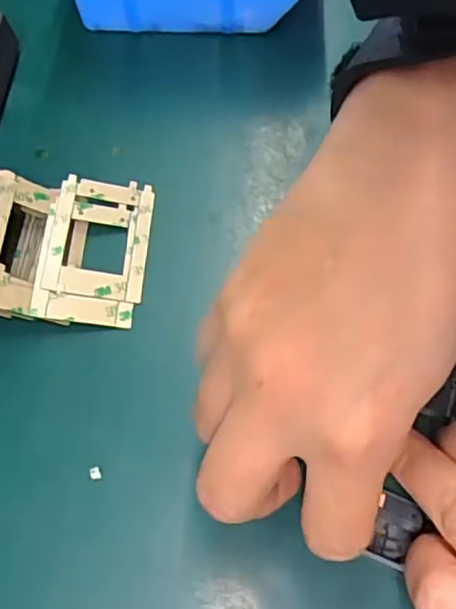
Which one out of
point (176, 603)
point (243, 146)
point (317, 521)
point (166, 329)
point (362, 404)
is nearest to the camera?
point (362, 404)

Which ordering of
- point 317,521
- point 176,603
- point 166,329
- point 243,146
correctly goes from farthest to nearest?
point 243,146, point 166,329, point 176,603, point 317,521

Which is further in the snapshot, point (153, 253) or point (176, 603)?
point (153, 253)

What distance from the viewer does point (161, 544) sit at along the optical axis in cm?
23.8

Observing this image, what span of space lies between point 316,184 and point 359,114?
2.3cm

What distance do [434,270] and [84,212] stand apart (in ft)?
0.521

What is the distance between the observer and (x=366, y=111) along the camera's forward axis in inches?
6.88

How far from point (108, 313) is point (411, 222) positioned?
13.8cm

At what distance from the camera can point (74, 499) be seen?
241mm

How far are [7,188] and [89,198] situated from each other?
0.110ft

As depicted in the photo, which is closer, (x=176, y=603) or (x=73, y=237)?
(x=176, y=603)

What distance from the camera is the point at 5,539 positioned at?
23.7 centimetres

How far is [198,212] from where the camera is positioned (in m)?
0.279

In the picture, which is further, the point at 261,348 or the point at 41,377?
the point at 41,377

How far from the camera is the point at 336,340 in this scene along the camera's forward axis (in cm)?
16.6

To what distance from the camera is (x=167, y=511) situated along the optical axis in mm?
241

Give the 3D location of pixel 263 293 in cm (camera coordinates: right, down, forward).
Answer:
(1.0, -0.4, 18.2)

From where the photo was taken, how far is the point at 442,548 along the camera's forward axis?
0.652 ft

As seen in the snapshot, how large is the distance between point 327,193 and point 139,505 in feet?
0.442

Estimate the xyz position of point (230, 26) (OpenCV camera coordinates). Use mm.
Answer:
(1, -140, 306)

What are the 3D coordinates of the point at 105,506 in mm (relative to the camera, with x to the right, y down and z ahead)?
(-44, 70, 241)

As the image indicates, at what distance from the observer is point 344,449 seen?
0.167 meters
